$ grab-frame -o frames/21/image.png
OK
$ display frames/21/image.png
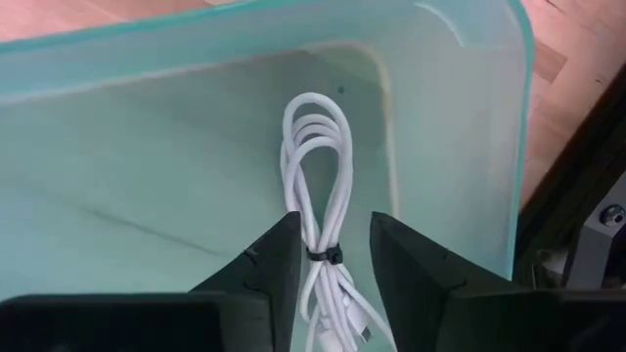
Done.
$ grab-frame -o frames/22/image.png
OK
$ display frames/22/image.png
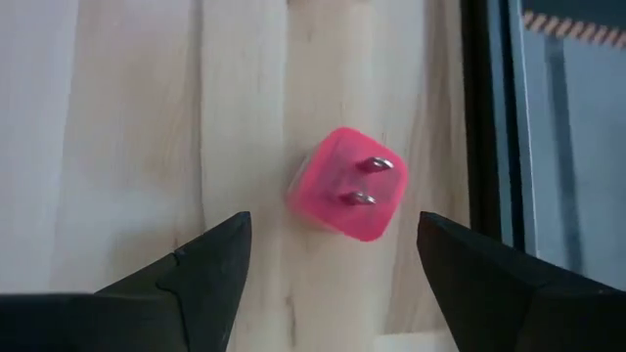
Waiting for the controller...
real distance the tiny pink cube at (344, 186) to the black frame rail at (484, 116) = 9.5 cm
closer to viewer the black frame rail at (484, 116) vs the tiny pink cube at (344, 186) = the tiny pink cube
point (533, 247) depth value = 14.8 cm
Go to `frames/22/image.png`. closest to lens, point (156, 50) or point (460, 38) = point (156, 50)
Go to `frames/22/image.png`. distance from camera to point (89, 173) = 12.6 cm
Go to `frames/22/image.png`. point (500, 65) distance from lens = 15.5 cm
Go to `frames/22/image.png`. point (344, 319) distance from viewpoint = 14.3 cm
